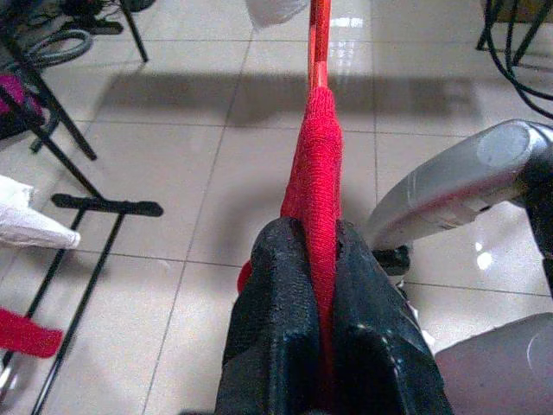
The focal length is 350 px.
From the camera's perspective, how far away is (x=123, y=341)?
3.022 feet

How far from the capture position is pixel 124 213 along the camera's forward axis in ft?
3.647

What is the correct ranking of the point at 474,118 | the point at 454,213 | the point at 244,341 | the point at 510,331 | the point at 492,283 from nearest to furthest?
the point at 244,341 < the point at 510,331 < the point at 454,213 < the point at 492,283 < the point at 474,118

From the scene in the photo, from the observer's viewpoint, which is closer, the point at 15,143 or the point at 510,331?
the point at 510,331

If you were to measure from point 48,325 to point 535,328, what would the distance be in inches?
43.12

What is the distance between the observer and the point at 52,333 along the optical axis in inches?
32.38

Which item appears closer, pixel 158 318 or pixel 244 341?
pixel 244 341

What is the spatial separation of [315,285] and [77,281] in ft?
3.732

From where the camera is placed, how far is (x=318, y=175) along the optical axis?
7.7 cm

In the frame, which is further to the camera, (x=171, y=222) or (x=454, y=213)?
(x=171, y=222)

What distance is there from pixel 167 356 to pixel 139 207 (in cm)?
46.0

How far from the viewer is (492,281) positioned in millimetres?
920

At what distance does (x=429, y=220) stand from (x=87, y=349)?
90.4cm

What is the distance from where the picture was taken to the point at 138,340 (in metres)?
0.920

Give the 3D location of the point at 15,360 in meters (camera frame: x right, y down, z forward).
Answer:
(-0.697, 0.393, 0.923)

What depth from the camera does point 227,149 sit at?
1230 mm

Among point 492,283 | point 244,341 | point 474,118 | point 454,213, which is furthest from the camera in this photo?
point 474,118

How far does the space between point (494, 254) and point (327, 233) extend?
1062 mm

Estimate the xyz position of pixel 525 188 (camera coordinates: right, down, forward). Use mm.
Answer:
(264, -24, 374)

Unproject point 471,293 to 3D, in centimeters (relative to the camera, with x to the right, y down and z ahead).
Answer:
(49.7, 21.3, 90.8)

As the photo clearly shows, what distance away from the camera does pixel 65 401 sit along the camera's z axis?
0.864 m

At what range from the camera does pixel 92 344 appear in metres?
0.924

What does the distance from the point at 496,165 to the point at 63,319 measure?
3.530ft
